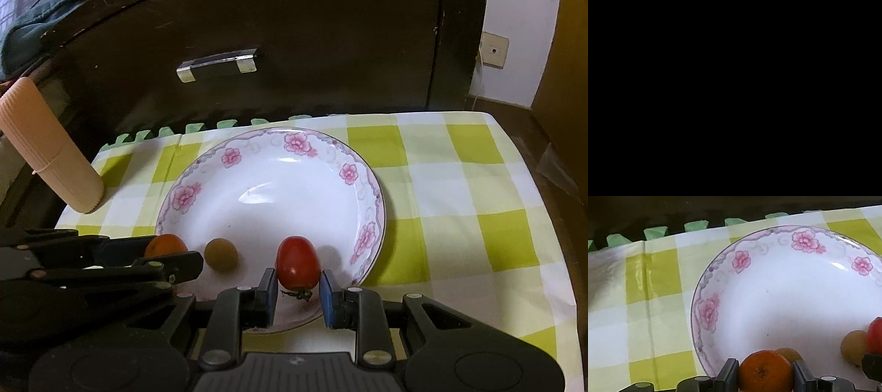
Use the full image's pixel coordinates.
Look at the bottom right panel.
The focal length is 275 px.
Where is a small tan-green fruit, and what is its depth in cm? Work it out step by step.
Position in the image: (853, 347)
Opposite edges: (853, 331), (853, 365)
Span in the image = 365 - 331 = 34 px
Physical span ≈ 2.7 cm
Depth = focal length · physical span / span in the image = 275 · 2.7 / 34 = 21.8 cm
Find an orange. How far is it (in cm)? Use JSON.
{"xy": [765, 378], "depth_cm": 13.8}
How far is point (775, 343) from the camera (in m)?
0.215
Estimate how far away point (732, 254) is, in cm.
23.0
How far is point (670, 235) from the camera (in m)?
0.274
